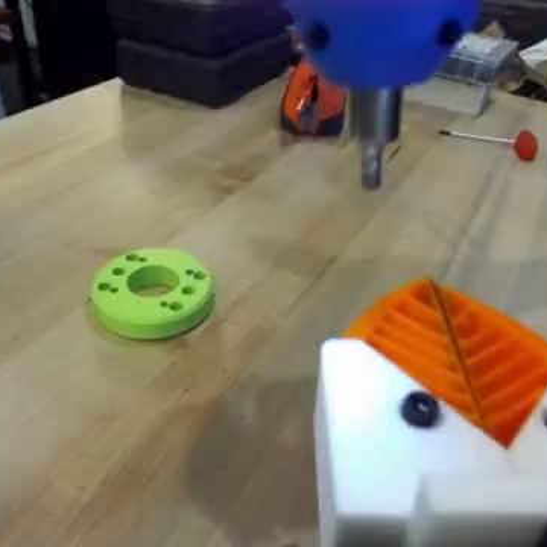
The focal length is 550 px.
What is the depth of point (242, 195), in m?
0.565
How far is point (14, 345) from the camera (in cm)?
37.6
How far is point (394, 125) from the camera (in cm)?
12.3
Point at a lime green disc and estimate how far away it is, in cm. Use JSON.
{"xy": [154, 283], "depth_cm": 43.4}
